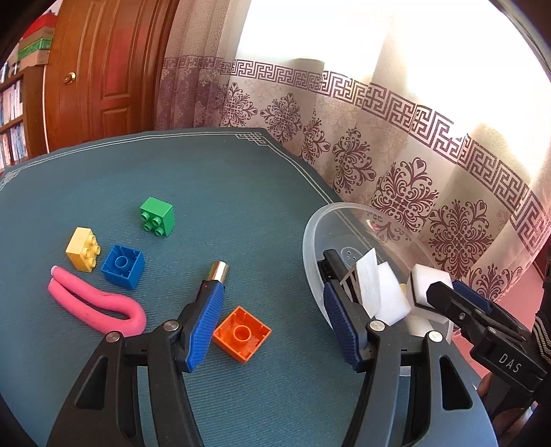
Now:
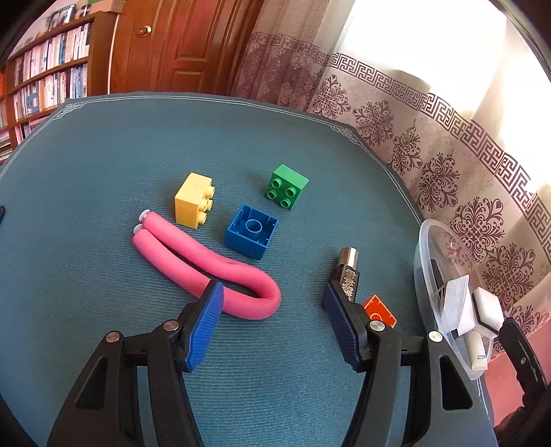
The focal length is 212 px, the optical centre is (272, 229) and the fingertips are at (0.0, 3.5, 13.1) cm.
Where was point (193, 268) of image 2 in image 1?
[84, 304]
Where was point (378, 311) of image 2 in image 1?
[245, 322]
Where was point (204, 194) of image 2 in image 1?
[85, 243]
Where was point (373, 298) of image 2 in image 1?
[236, 309]
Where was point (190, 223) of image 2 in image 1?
[85, 269]
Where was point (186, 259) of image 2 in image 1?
[80, 297]
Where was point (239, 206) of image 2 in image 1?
[112, 246]
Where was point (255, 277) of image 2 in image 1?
[121, 304]
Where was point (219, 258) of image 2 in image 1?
[99, 292]
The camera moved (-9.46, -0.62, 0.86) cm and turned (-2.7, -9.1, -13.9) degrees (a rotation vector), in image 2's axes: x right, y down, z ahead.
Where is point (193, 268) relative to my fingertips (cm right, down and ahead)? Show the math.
Same point in image 1: (84, 304)
Lens distortion: too large to triangulate
Estimated depth ≈ 13.1 cm
Right of the camera ≈ -5.2 cm
Down from the camera ≈ 2.6 cm
Offset = (right, down, depth) − fingertips = (-5.2, 2.6, 13.1) − (0.0, 3.5, 13.1) = (-5.2, -0.9, 0.0) cm
Is that point where the fingertips would close? no
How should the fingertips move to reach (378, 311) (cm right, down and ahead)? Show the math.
Same point in image 1: (245, 322)
Lens distortion: too large to triangulate
Estimated depth ≈ 14.2 cm
Right of the camera ≈ 8.4 cm
Down from the camera ≈ 6.4 cm
Offset = (right, down, depth) − fingertips = (8.4, 6.4, 14.2) − (0.0, 3.5, 13.1) = (8.4, 2.9, 1.1) cm
Is that point where the fingertips would close? no
